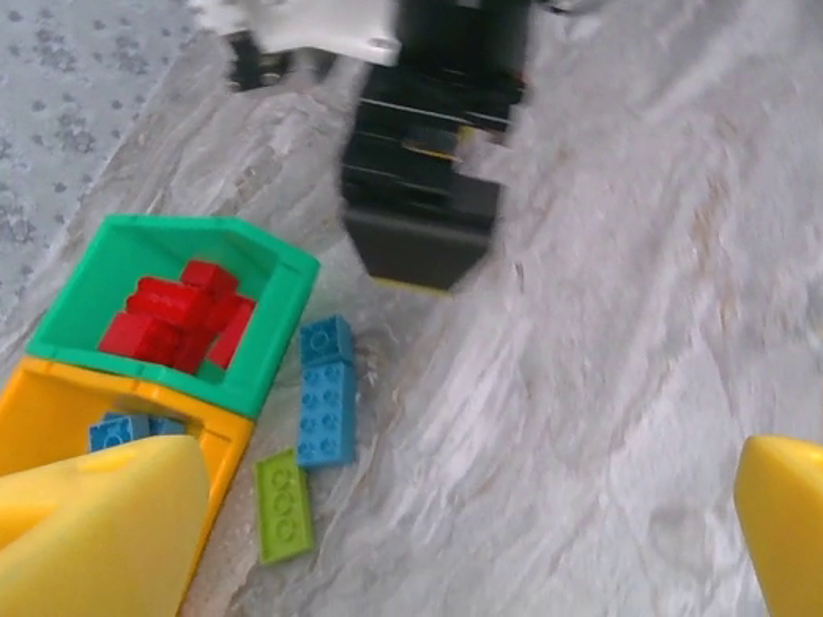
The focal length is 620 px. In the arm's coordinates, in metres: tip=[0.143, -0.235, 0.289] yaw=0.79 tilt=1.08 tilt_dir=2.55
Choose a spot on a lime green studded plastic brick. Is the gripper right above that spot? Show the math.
Lime green studded plastic brick: at (283, 486)
Going straight down, the gripper lands at: (658, 603)
Offset right in the picture ~ -0.218 m
Offset up in the picture ~ 0.068 m
Picture right, in the arm's axes = (cos(yaw), sin(yaw)) = (cos(0.79), sin(0.79)) = (0.704, 0.710)
Picture up, in the arm's axes = (-sin(yaw), cos(yaw)) = (-0.710, 0.704)
Move = offset right * picture right + offset up * picture up = -0.218 * (0.704, 0.710) + 0.068 * (-0.710, 0.704) = (-0.202, -0.107) m
Goal = tip + move = (0.143, -0.235) + (-0.202, -0.107) = (-0.059, -0.342) m
Length of the move = sqrt((-0.202)**2 + (-0.107)**2) = 0.229 m
Lined up (within 0.02 m)? 0.229 >= 0.02, so no
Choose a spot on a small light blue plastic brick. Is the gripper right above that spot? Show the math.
Small light blue plastic brick: at (328, 418)
Going straight down, the gripper lands at: (658, 603)
Offset right in the picture ~ -0.185 m
Offset up in the picture ~ 0.106 m
Picture right, in the arm's axes = (cos(yaw), sin(yaw)) = (cos(0.79), sin(0.79)) = (0.704, 0.710)
Picture up, in the arm's axes = (-sin(yaw), cos(yaw)) = (-0.710, 0.704)
Move = offset right * picture right + offset up * picture up = -0.185 * (0.704, 0.710) + 0.106 * (-0.710, 0.704) = (-0.205, -0.057) m
Goal = tip + move = (0.143, -0.235) + (-0.205, -0.057) = (-0.062, -0.292) m
Length of the move = sqrt((-0.205)**2 + (-0.057)**2) = 0.213 m
Lined up (within 0.02 m)? 0.213 >= 0.02, so no
